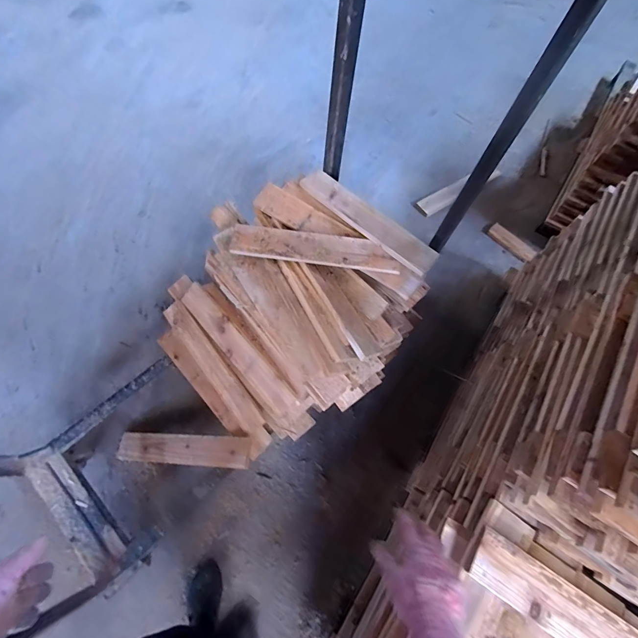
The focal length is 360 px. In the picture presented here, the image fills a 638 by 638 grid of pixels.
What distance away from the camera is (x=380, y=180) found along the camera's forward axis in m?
1.765

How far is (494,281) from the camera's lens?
4.894ft

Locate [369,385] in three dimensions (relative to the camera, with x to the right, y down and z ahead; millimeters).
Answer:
(137, 181, 975)

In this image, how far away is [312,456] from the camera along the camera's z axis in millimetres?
1201

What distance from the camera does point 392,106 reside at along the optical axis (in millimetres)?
1954

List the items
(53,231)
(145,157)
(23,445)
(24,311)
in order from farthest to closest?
(145,157), (53,231), (24,311), (23,445)

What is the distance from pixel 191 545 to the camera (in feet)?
3.518

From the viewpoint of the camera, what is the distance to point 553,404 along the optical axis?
68.4cm

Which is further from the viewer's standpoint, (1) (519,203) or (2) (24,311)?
(1) (519,203)

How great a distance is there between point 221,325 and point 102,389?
595 millimetres

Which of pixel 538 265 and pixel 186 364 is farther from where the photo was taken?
pixel 538 265

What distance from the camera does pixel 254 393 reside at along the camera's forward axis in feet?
3.519

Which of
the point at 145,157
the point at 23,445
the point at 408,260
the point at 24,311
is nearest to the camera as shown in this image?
the point at 408,260

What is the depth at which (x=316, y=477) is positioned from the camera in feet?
3.872

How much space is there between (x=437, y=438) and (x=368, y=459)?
0.376 m

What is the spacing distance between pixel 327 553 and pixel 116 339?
105.7cm

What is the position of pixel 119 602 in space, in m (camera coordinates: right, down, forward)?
(-0.565, 0.803, 1.005)

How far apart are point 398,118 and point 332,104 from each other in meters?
1.223

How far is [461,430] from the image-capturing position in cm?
96.2

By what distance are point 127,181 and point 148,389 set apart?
1015mm

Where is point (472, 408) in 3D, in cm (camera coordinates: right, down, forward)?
(42.2, 24.7, 98.4)

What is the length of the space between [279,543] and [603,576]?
2.724 ft

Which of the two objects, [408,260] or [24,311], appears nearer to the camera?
[408,260]
